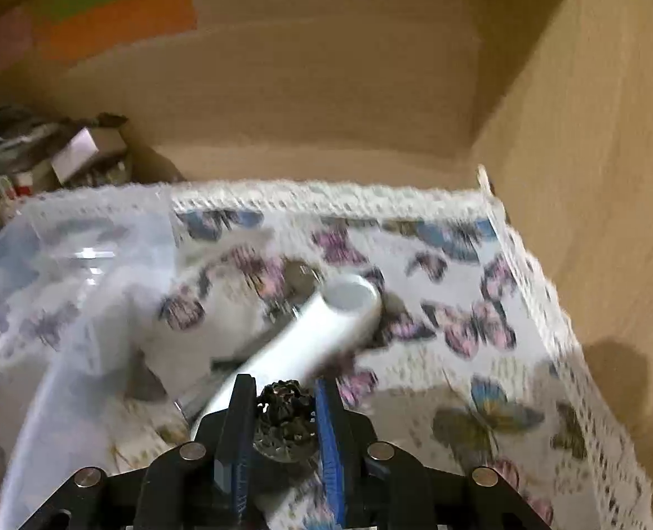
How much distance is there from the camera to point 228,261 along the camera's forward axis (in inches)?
11.11

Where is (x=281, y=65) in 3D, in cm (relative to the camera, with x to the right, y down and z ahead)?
(-4.2, -22.2, 33.2)

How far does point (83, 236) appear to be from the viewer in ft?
0.965

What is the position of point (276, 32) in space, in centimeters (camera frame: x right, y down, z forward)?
(-4.4, -25.3, 30.7)

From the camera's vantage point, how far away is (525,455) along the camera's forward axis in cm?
15.5

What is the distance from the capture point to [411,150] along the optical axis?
391 millimetres

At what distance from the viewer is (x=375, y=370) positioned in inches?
8.12

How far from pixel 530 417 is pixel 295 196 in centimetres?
28.4

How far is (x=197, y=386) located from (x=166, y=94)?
13.32 inches

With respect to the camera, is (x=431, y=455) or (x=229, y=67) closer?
(x=431, y=455)

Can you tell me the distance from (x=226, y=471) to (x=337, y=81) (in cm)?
37.8

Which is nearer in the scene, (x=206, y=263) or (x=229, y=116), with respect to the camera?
(x=206, y=263)

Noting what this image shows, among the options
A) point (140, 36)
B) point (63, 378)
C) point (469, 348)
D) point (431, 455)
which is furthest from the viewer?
point (140, 36)

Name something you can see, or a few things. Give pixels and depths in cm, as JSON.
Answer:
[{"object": "small dark ornament", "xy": [286, 424], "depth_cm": 10.7}]

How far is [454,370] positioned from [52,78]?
21.65 inches

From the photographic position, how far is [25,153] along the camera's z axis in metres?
0.263

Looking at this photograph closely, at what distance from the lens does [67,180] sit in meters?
0.315

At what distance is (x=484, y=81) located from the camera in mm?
313
